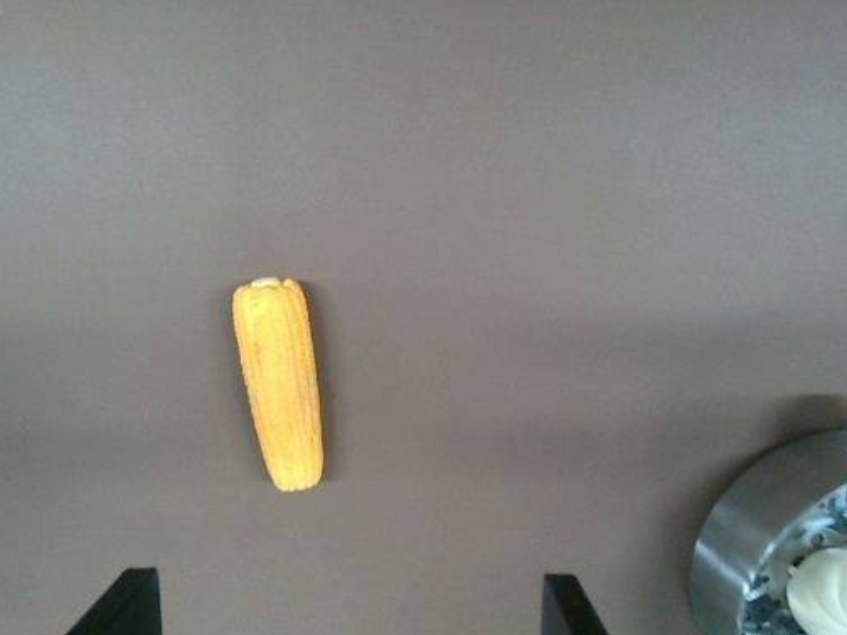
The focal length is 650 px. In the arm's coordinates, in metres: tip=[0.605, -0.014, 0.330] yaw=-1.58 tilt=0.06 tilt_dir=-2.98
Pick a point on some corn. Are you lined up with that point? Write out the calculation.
Corn: at (282, 386)
Spot straight below the gripper: (376, 352)
Error right in the picture ≈ -0.065 m
Error up in the picture ≈ -0.016 m
Picture right, in the arm's axes = (cos(yaw), sin(yaw)) = (cos(-1.58), sin(-1.58)) = (-0.009, -1.000)
Picture up, in the arm's axes = (-sin(yaw), cos(yaw)) = (1.000, -0.009)
Move = error right × picture right + error up × picture up = -0.065 × (-0.009, -1.000) + (-0.016) × (1.000, -0.009) = (-0.015, 0.065) m
New position = tip + move = (0.605, -0.014) + (-0.015, 0.065) = (0.590, 0.051) m
Distance to move = √((-0.015)² + 0.065²) = 0.067 m
Lined up (within 0.02 m)? 0.067 ≥ 0.02, so no
